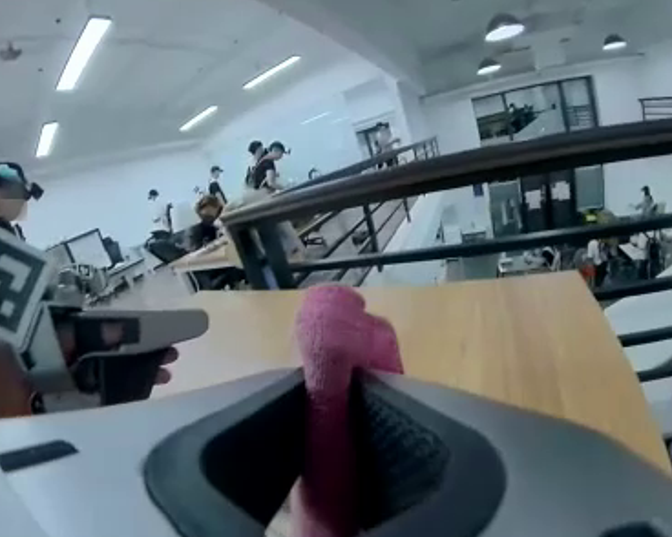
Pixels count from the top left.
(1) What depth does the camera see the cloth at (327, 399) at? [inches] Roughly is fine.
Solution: Around 4 in.
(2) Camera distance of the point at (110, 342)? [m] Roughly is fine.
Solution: 0.16 m, roughly.
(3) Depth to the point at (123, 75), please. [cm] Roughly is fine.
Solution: 290 cm.
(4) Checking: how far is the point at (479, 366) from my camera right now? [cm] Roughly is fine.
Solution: That's 37 cm.
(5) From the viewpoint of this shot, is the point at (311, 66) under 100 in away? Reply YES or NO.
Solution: NO
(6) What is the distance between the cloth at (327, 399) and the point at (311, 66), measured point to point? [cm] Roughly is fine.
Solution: They're about 587 cm apart.
